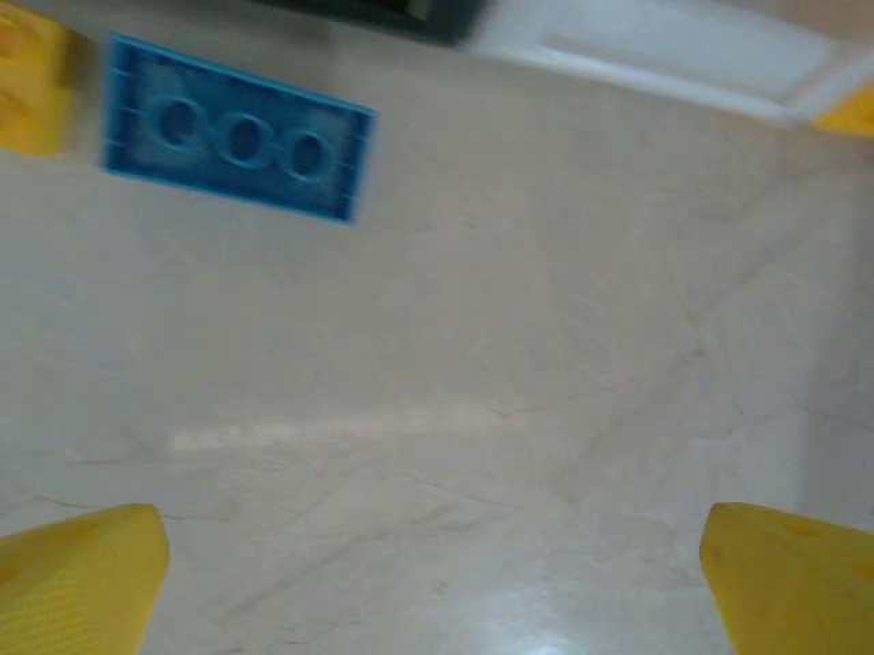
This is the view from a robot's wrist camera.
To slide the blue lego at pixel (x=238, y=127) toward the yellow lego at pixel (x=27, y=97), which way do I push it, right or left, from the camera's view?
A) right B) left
B
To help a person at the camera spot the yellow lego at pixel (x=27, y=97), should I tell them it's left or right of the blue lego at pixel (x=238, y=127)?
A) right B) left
B
